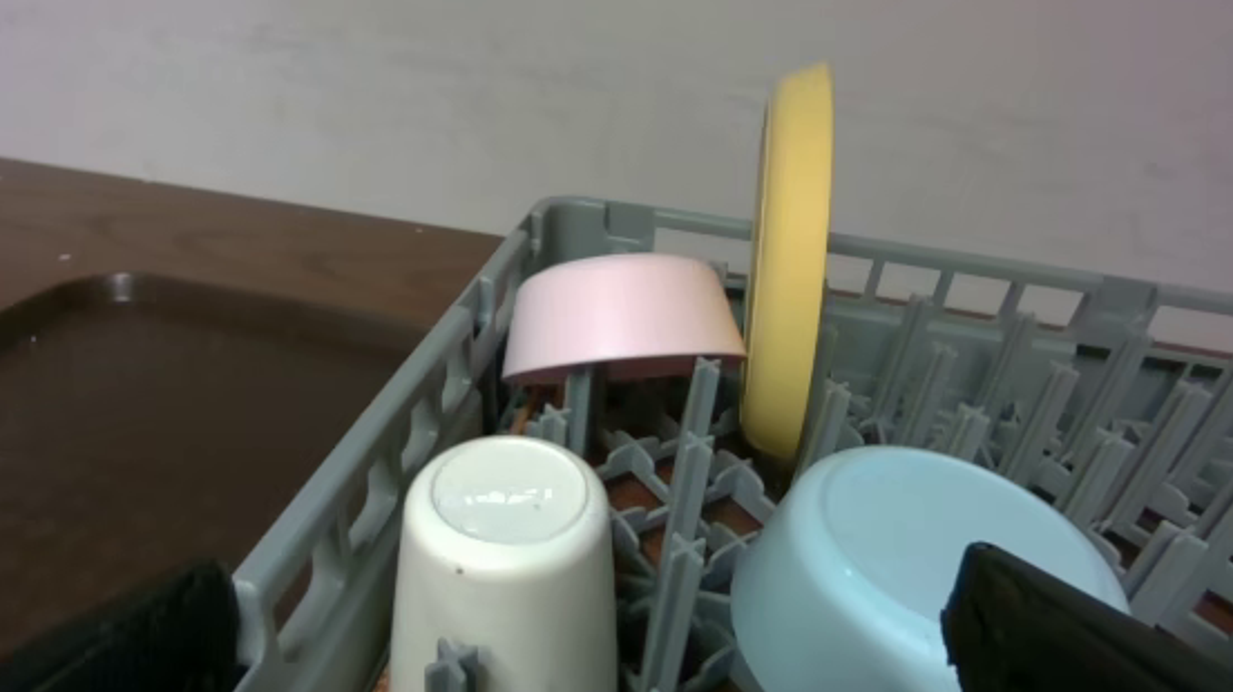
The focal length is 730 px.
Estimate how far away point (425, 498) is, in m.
0.198
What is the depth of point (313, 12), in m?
0.578
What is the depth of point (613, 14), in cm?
53.1
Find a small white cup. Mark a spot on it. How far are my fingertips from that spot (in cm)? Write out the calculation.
Where the fingertips would meet: at (576, 613), depth: about 9.5 cm
Small white cup: at (503, 559), depth: about 18.4 cm
Ahead = object depth - fingertip depth = 18.4 - 9.5 = 8.9 cm
Right of the fingertips: about -1.9 cm
Down from the fingertips: about 1.9 cm
Distance = sqrt(ahead^2 + right^2 + down^2) = sqrt(8.9^2 + (-1.9)^2 + 1.9^2) = 9.3 cm
